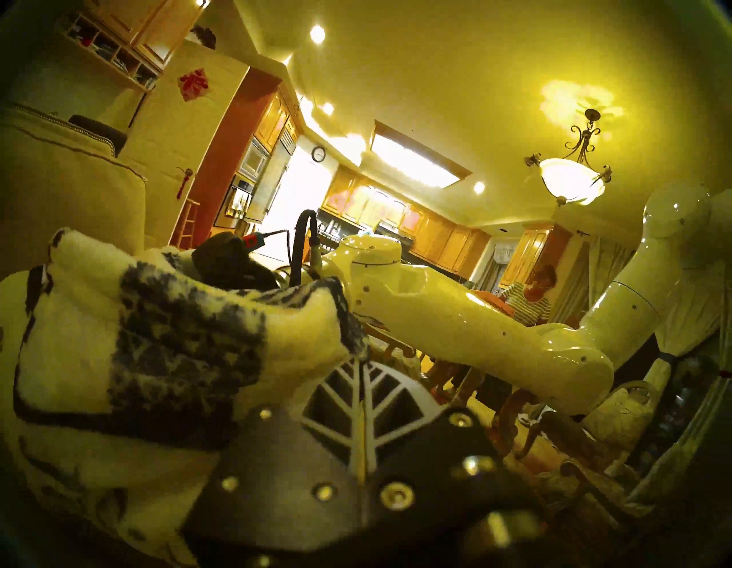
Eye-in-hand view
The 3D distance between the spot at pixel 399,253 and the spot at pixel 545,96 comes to 2.57 m.
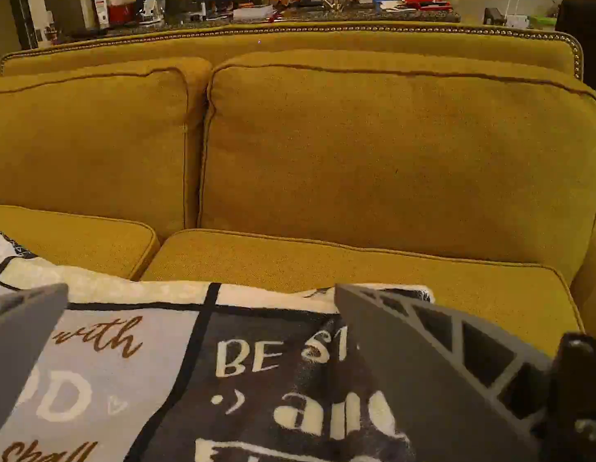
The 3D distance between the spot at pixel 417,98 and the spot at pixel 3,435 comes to 0.63 m.
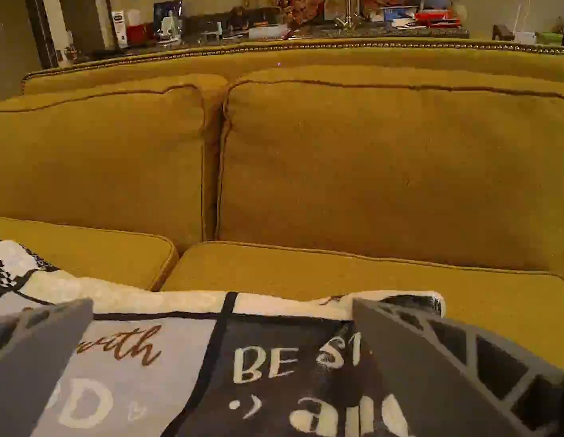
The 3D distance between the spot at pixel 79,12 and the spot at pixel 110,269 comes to 2.06 m.
